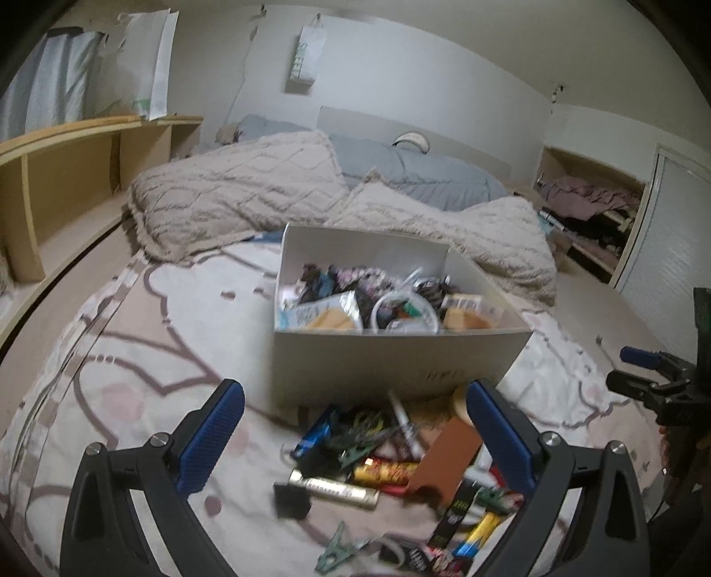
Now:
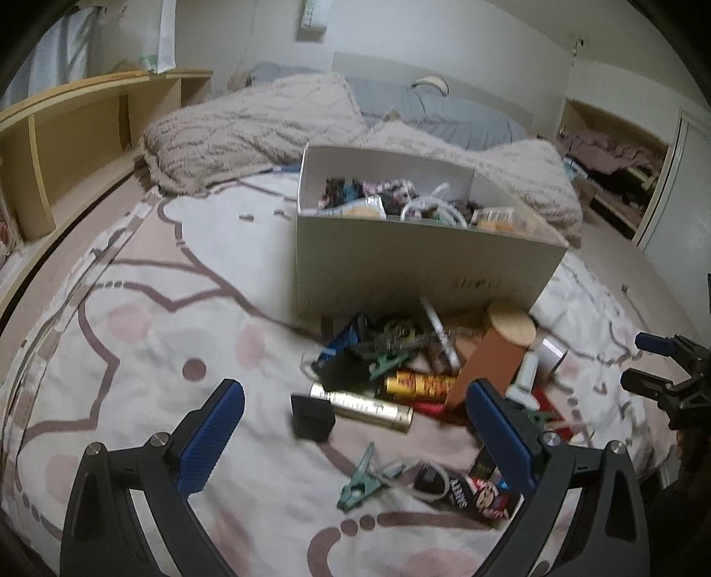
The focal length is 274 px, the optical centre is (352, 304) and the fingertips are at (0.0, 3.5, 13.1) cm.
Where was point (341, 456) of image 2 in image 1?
[317, 531]
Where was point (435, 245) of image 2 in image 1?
[403, 349]
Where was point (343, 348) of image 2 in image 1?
[317, 442]
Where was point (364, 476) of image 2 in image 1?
[336, 547]
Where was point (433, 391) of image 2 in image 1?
[397, 477]
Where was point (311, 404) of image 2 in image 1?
[290, 491]
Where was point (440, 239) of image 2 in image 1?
[408, 345]
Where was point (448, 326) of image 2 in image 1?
[414, 416]
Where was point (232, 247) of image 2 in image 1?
[215, 328]
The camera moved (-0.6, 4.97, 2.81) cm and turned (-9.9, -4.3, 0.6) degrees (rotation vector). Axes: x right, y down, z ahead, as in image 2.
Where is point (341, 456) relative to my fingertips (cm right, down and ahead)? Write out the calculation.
In image 1: (317, 531)
Lens distortion: too large to triangulate
Estimated depth ≈ 16.9 cm
Right of the camera ≈ -0.8 cm
Down from the camera ≈ 10.5 cm
Offset = (right, down, depth) - fingertips = (-0.8, 10.5, 16.9) - (0.0, 3.5, 13.1) = (-0.8, 7.0, 3.8) cm
Is that point where the fingertips would close? no
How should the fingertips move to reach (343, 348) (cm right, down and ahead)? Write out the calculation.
In image 1: (317, 442)
Lens distortion: too large to triangulate
Estimated depth ≈ 20.5 cm
Right of the camera = (x - centre x) × depth / focal length = (343 - 352) × 20.5 / 274 = -0.7 cm
Down from the camera = (y - centre y) × depth / focal length = (348 - 304) × 20.5 / 274 = 3.3 cm
Offset = (right, down, depth) - fingertips = (-0.7, 3.3, 20.5) - (0.0, 3.5, 13.1) = (-0.7, -0.2, 7.4) cm
Is that point where the fingertips would close? no
